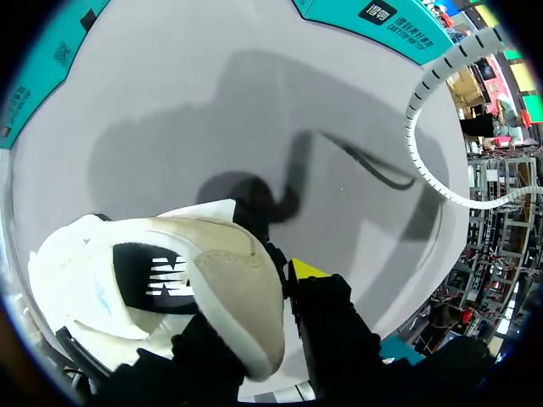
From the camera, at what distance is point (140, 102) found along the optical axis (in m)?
0.131

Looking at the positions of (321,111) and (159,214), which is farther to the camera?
(321,111)

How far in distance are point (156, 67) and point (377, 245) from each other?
0.356m

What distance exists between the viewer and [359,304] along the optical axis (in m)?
0.208

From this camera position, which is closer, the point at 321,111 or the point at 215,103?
the point at 215,103

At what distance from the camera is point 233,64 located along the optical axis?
155 mm

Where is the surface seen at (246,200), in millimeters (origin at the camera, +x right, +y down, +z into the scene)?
(-27, 5, 165)

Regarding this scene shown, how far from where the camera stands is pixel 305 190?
17.9cm

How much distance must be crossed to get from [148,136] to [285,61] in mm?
171

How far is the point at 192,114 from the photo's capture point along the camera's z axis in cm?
14.8

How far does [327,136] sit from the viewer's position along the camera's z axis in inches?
7.24

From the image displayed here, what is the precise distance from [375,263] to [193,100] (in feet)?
0.975

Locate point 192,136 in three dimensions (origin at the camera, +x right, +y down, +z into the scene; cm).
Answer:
(-7.8, -5.5, 14.9)

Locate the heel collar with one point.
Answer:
[229,271]

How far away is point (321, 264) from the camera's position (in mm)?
187

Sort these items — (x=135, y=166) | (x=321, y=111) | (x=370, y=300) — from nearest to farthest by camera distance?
(x=135, y=166)
(x=321, y=111)
(x=370, y=300)

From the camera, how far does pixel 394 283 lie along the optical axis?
0.746 feet

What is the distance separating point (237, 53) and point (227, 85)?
4.8 centimetres
